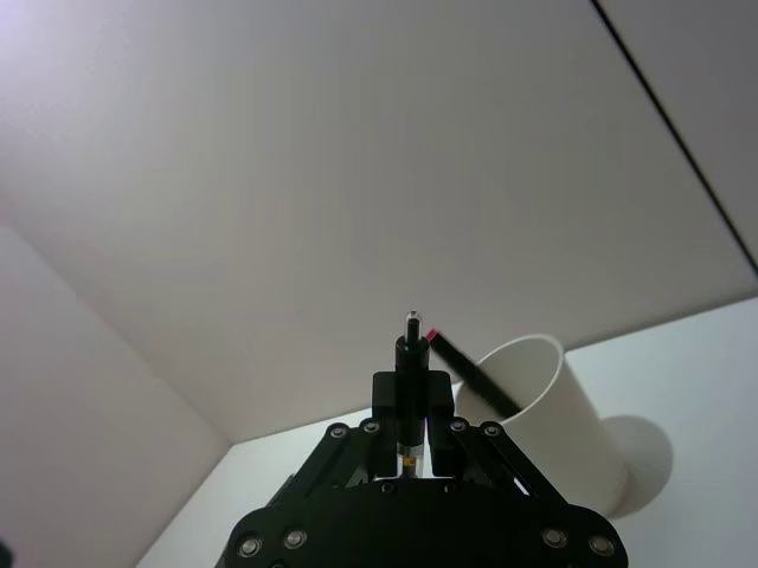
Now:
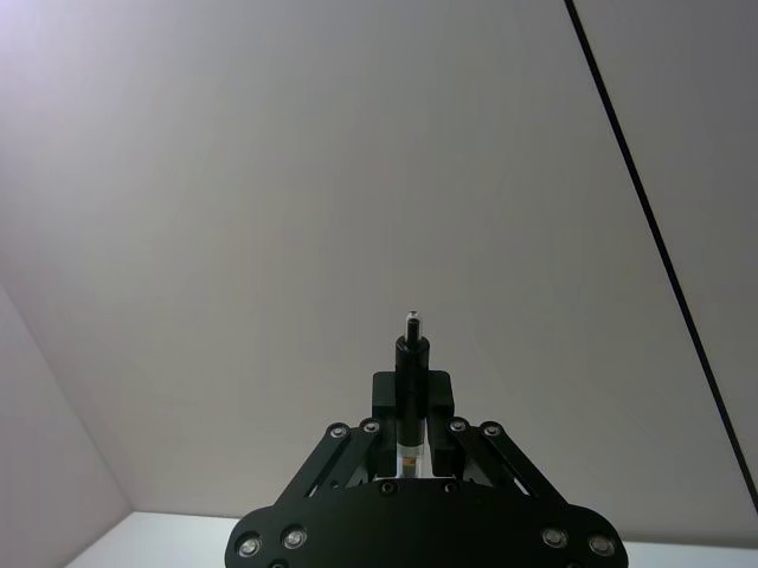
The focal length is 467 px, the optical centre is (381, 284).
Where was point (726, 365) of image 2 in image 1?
[701, 144]
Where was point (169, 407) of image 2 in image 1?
[240, 341]
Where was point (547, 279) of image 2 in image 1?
[536, 116]
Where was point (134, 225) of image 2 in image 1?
[167, 184]
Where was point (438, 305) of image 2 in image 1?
[450, 170]
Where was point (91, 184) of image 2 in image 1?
[118, 158]
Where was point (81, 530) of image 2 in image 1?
[196, 466]
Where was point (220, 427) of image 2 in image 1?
[289, 344]
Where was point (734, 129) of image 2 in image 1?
out of view
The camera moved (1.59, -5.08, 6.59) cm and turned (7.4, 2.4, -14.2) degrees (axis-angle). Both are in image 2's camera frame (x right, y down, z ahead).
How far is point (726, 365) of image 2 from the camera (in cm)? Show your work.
Match in image 1: (701, 144)
Lens distortion: small
Without the rotation = (701, 144) rotated by (-7.4, -2.4, 14.2) degrees = (684, 286)
Disparity in y = 286 - 365 = -79 px
Pixels from centre = 286 - 284 = 2 px
Depth = (focal length * move down - pixels from centre * move ahead) / disparity = (467 * (-5.08) - 2 * 6.59) / (-79) = (-2372.36 - 13.18) / (-79) = -2385.54 / (-79) = 30.2 cm
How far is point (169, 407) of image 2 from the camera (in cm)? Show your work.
Match in image 1: (240, 341)
Lens distortion: small
Without the rotation = (240, 341) rotated by (-7.4, -2.4, 14.2) degrees = (198, 364)
Disparity in y = 364 - 407 = -43 px
Pixels from centre = 364 - 284 = 80 px
Depth = (focal length * move down - pixels from centre * move ahead) / disparity = (467 * (-5.08) - 80 * 6.59) / (-43) = (-2372.36 - 527.2) / (-43) = -2899.56 / (-43) = 67.4 cm
